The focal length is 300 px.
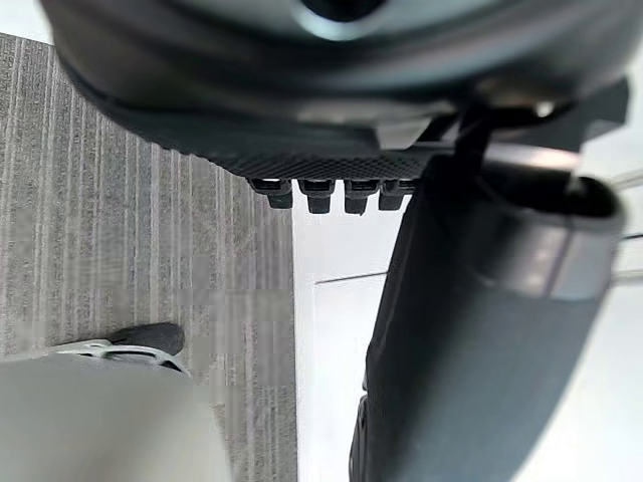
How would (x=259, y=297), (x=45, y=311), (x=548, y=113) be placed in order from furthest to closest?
(x=259, y=297) > (x=45, y=311) > (x=548, y=113)

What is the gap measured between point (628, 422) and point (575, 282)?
0.888 ft

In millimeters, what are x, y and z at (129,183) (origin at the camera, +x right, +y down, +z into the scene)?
(-378, -134, 539)

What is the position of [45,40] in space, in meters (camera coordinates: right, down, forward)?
(-0.508, -0.377, 0.495)

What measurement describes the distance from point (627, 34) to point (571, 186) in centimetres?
2.0

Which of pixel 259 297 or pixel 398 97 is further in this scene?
pixel 259 297

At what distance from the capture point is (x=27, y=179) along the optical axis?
1.520 ft

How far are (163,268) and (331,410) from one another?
40.5 cm

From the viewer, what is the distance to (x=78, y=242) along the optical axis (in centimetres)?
49.1

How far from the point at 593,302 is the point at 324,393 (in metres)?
0.581

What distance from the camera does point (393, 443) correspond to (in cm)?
6.1

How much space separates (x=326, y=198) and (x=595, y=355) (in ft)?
0.816

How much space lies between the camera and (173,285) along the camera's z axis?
0.561 m

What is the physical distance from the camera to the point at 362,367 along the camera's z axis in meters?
0.473

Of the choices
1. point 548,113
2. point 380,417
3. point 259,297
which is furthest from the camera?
point 259,297

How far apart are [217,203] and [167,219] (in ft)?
0.330

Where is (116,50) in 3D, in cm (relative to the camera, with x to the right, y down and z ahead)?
(-3.2, -3.0, 4.2)

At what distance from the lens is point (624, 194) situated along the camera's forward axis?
0.212 m

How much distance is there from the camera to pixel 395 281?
0.200 feet

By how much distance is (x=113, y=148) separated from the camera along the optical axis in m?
0.531

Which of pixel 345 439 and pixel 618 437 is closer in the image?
pixel 618 437

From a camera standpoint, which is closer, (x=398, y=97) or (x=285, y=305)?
(x=398, y=97)

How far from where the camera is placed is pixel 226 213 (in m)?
0.629
